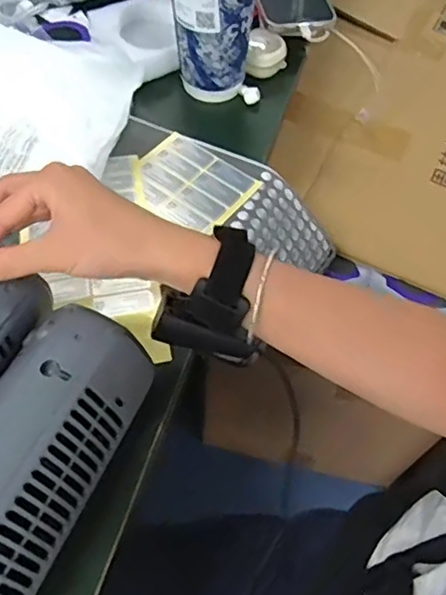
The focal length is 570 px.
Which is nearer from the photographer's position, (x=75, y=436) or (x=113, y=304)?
(x=75, y=436)

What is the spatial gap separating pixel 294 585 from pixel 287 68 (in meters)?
0.50

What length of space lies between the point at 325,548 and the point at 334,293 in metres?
0.28

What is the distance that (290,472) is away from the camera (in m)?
1.14

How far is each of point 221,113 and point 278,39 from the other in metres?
0.10

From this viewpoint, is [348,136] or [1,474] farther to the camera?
[348,136]

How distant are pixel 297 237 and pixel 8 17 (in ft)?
1.30

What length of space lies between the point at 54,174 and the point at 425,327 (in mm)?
242

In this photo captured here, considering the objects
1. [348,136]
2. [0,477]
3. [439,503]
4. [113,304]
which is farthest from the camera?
[348,136]

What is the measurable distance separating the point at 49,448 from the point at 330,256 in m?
0.35

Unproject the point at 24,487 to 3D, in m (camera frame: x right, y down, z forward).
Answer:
(-0.103, 0.098, 0.313)

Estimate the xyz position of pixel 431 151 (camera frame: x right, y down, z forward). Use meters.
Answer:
(0.257, -0.181, 0.685)

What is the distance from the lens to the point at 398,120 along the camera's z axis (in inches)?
27.77

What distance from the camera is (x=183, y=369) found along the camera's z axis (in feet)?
1.40

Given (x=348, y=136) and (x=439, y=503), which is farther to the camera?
(x=348, y=136)

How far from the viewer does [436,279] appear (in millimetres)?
594

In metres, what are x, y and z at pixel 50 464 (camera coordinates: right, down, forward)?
(-0.093, 0.090, 0.323)

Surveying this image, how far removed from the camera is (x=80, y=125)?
1.580 feet

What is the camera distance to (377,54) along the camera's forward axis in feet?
2.49

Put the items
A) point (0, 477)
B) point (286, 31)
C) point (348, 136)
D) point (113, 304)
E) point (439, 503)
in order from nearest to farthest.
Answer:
point (0, 477) → point (113, 304) → point (439, 503) → point (286, 31) → point (348, 136)

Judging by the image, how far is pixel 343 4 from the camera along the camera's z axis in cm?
105.8

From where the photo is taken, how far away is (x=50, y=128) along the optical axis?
49.0cm

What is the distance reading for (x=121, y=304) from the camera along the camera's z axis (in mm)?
448
